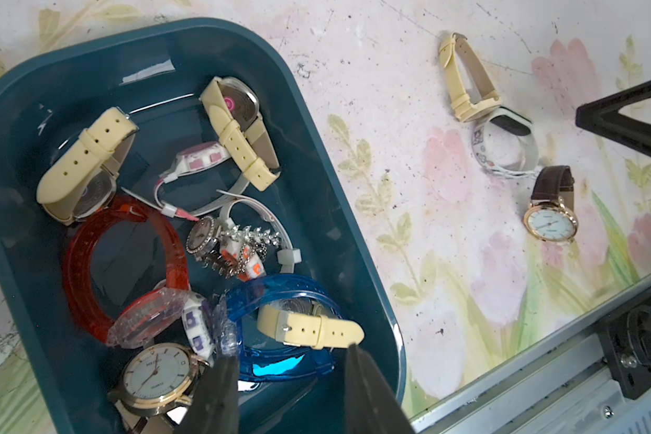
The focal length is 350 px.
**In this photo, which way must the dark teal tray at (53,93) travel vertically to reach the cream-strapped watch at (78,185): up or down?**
down

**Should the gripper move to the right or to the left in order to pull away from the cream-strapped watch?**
right

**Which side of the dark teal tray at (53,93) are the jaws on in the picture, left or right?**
right

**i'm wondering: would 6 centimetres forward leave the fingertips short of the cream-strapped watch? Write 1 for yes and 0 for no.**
1

